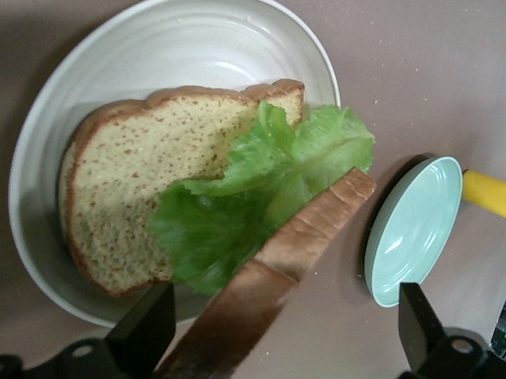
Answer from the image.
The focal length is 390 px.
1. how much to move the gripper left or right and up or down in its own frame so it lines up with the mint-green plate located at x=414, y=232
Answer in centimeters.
right by 14.7 cm, down by 8.5 cm
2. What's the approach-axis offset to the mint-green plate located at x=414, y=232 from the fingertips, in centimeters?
34.6 cm
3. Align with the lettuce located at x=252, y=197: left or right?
left
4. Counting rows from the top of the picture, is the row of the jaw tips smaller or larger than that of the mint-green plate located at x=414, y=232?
larger
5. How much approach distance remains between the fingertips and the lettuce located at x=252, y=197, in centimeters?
5.9 cm
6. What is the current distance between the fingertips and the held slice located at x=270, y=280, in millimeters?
22 mm
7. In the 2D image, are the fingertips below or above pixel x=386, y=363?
above
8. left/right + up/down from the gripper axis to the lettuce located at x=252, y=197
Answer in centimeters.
left by 2.4 cm, up by 2.8 cm
